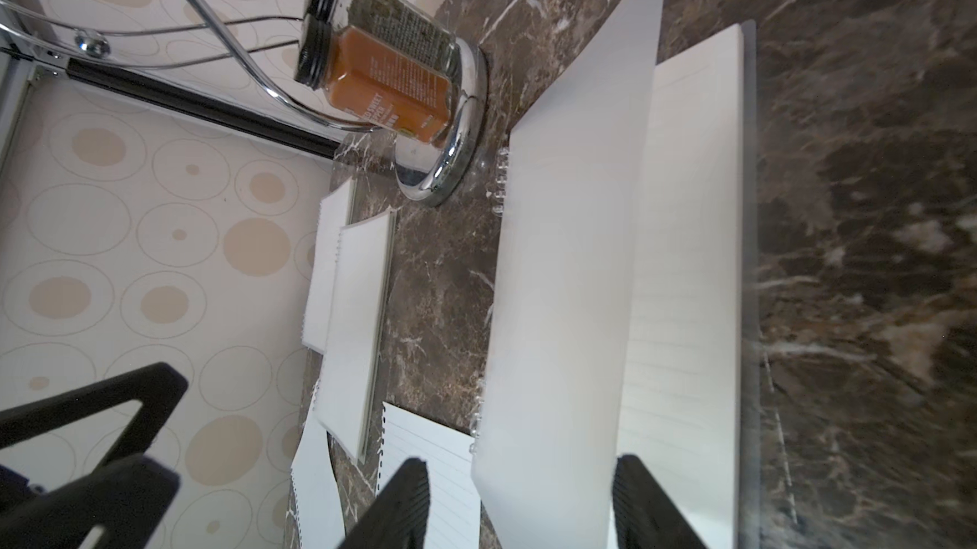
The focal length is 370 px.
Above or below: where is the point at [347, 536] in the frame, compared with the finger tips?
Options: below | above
below
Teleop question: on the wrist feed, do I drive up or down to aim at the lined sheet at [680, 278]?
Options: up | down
up
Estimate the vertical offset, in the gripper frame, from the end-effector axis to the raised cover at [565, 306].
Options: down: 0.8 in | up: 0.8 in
down: 0.8 in
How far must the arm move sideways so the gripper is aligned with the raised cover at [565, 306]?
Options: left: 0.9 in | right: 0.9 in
right: 0.9 in
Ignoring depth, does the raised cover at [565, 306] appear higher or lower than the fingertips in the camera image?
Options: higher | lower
higher
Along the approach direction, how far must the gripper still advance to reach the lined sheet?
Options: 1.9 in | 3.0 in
3.0 in
